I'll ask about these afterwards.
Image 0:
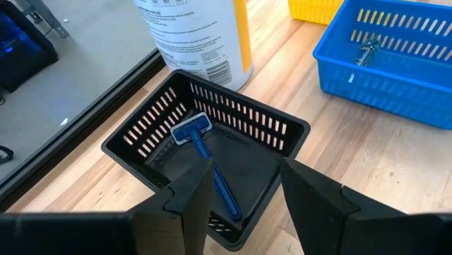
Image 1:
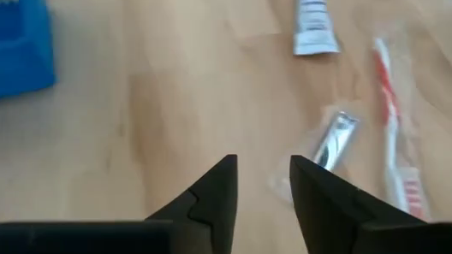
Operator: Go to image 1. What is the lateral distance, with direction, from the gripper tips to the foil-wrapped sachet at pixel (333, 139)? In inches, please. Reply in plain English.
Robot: I'd say 2.3 inches to the right.
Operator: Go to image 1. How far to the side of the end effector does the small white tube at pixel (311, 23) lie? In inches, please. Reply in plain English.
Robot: Estimate: 2.0 inches to the right.
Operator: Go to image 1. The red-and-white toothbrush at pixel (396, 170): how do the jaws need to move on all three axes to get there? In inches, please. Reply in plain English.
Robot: The move is 3.9 inches to the right, 1.7 inches down and 2.9 inches forward.
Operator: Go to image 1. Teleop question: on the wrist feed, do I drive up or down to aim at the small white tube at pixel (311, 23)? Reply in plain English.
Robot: Up.
